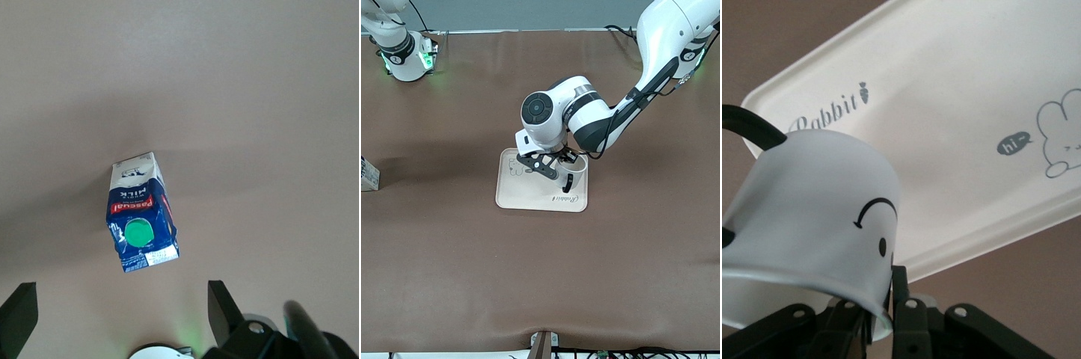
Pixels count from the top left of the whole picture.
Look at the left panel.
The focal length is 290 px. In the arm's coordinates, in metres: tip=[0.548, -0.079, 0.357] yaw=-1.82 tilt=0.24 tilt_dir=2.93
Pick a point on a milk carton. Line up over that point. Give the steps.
Milk carton: pixel (141, 213)
Spot straight below the gripper: (130, 143)
Offset right in the image ≈ 0.014 m
Offset up in the image ≈ -0.041 m
Image right, in the arm's axes = (cos(yaw), sin(yaw)) = (cos(-1.82), sin(-1.82)) = (-0.247, -0.969)
Image up, in the arm's axes = (-sin(yaw), cos(yaw)) = (0.969, -0.247)
Move = offset right × image right + offset up × image up = 0.014 × (-0.247, -0.969) + (-0.041) × (0.969, -0.247) = (-0.043, -0.003) m
Goal = tip + move = (0.548, -0.079) + (-0.043, -0.003) = (0.505, -0.082) m
Distance to move = √((-0.043)² + (-0.003)²) = 0.043 m
Lined up before the move (within 0.02 m)? 0.043 ≥ 0.02, so no
